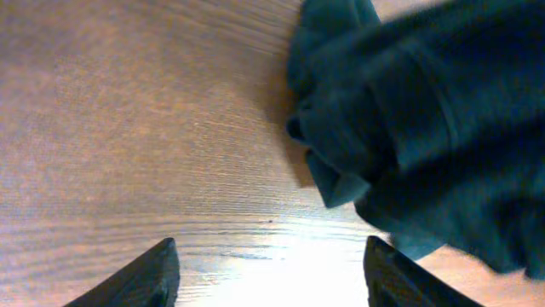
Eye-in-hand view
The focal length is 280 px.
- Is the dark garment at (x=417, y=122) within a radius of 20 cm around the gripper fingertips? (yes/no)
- yes
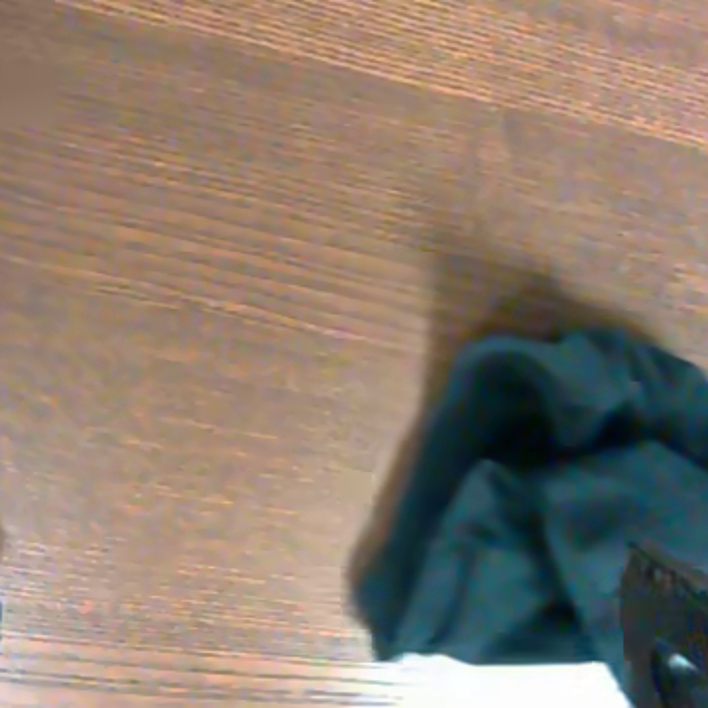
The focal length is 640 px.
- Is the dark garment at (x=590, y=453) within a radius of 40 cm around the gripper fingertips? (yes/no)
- yes
